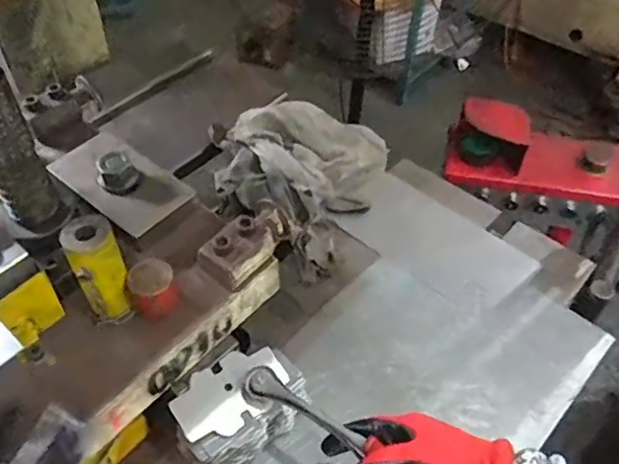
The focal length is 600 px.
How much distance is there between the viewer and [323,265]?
2.415 ft

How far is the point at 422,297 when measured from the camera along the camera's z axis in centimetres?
71.2

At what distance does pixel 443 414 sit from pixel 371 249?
22.4 centimetres

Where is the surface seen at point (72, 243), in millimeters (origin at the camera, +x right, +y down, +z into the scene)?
(-187, 9, 468)

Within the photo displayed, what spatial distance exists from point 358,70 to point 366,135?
2.011 metres

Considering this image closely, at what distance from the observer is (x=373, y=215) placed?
2.634 feet

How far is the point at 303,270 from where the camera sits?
72.8 centimetres

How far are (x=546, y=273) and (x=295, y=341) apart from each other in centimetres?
32.0

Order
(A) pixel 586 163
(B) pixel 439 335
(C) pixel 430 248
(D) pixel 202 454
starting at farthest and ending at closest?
(A) pixel 586 163
(C) pixel 430 248
(B) pixel 439 335
(D) pixel 202 454

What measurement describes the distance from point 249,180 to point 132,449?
14.55 inches

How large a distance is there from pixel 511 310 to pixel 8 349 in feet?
1.737

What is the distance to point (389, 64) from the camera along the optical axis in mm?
2515

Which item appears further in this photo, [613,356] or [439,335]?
[613,356]

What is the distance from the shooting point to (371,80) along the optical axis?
8.825ft

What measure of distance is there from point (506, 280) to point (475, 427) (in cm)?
19.7

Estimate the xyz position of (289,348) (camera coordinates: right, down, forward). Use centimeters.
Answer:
(-2.2, 13.0, 66.8)

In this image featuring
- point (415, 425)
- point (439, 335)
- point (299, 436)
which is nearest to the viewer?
point (415, 425)

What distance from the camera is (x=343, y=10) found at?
2.661 metres

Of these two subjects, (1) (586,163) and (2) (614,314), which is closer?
(1) (586,163)

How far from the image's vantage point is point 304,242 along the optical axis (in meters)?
0.747

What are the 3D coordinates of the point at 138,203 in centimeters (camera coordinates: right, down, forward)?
(-17.0, -2.8, 59.4)

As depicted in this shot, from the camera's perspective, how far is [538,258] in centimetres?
77.4

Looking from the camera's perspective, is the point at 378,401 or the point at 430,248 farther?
the point at 430,248
